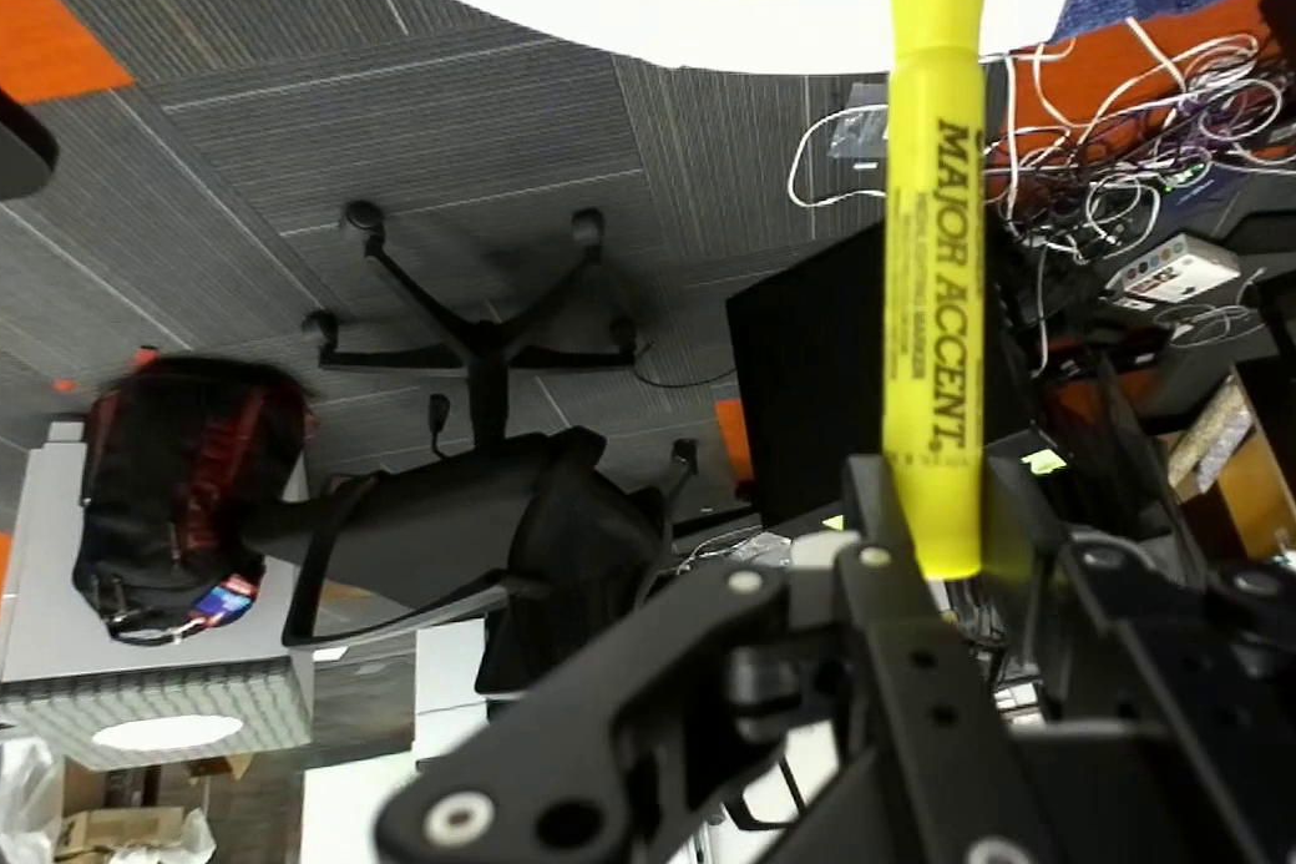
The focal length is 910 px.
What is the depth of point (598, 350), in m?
2.001
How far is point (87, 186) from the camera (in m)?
1.380
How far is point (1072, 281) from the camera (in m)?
2.025
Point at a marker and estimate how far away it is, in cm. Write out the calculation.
Position in the image: (936, 253)
Edges: (885, 273), (984, 274)
Apparent size = √((984 - 885)² + (274 - 273)²) = 99 px
Real size ≈ 1.8 cm
Depth = focal length × real size / apparent size = 910 × 1.8 / 99 = 16.5 cm
